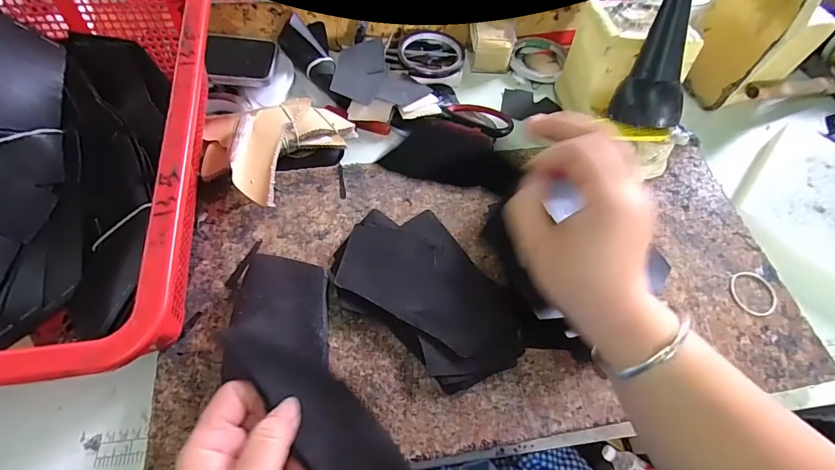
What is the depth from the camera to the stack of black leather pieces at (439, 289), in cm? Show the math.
Edges: (357, 223), (496, 373)
True size parallel to the image plane ≈ 19.0 cm
Apparent size = √((496 − 357)² + (373 − 223)²) = 205 px
Focal length ≈ 410 px
Depth = focal length × true size / apparent size = 410 × 19.0 / 205 = 38.0 cm
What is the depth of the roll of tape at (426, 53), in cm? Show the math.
Edges: (397, 53), (464, 54)
True size parallel to the image plane ≈ 9.1 cm
Apparent size = √((464 − 397)² + (54 − 53)²) = 67 px
Depth = focal length × true size / apparent size = 410 × 9.1 / 67 = 55.7 cm
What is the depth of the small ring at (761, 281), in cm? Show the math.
Edges: (729, 292), (776, 292)
True size parallel to the image plane ≈ 4.7 cm
Apparent size = 776 − 729 = 47 px
Depth = focal length × true size / apparent size = 410 × 4.7 / 47 = 41.0 cm
